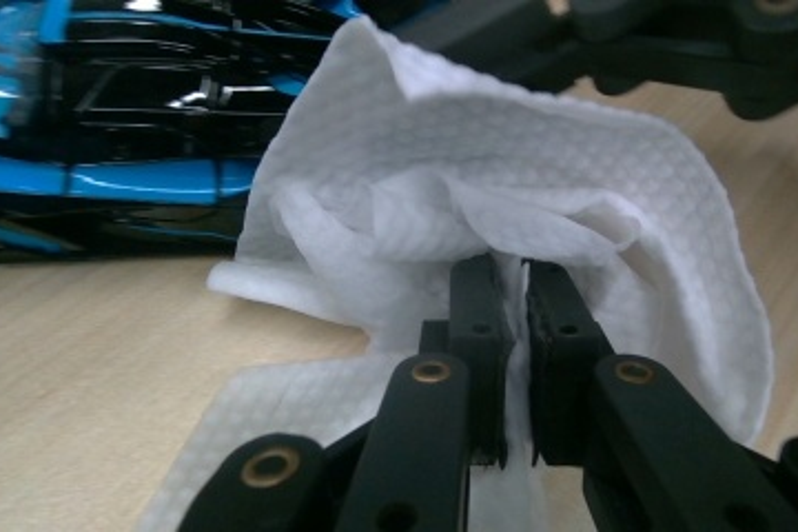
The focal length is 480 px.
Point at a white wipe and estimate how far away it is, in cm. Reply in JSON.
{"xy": [433, 167], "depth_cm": 8.0}
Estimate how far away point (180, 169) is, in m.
0.09
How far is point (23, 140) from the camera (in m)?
0.09
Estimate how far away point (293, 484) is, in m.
0.04
